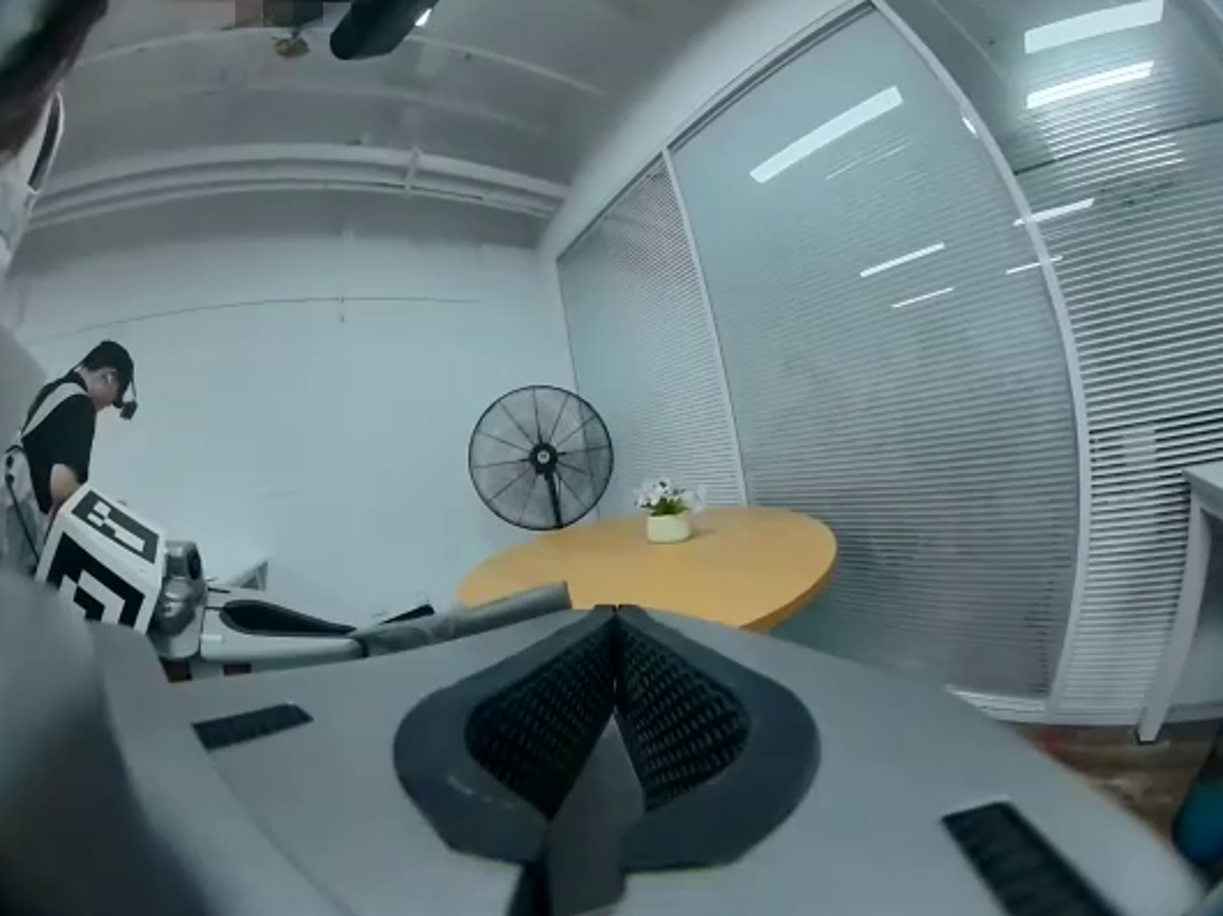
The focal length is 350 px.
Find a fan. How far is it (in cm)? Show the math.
Position in the image: (541, 448)
Opposite edges: (469, 458), (612, 458)
Apparent size = 612 - 469 = 143 px
Physical size ≈ 79.2 cm
Distance = focal length × physical size / apparent size = 350 × 79.2 / 143 = 193.8 cm
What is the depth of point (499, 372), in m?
2.20
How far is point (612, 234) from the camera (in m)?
1.79
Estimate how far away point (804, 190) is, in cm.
96.8
